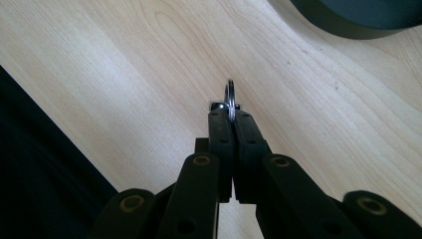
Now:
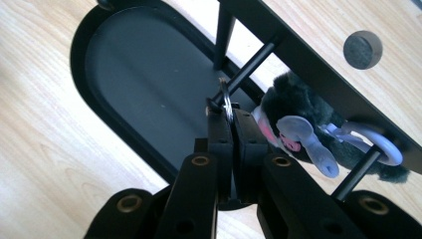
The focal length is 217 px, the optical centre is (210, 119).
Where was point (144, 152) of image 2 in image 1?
out of view
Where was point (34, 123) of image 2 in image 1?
out of view
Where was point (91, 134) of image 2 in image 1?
out of view
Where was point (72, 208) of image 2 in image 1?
[120, 31]
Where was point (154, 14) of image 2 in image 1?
out of view
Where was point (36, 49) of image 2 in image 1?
out of view
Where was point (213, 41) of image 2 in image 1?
out of view
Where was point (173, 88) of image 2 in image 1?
out of view
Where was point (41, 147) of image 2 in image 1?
out of view
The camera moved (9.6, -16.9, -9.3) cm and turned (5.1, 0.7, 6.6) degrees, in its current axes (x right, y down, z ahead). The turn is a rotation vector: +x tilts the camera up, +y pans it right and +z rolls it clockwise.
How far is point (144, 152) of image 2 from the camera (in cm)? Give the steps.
Same point in image 1: out of view, so can't triangulate
Depth by eye ≈ 28.1 cm
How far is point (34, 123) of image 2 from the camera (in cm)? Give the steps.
Same point in image 1: out of view, so can't triangulate
Depth by eye ≈ 28.4 cm
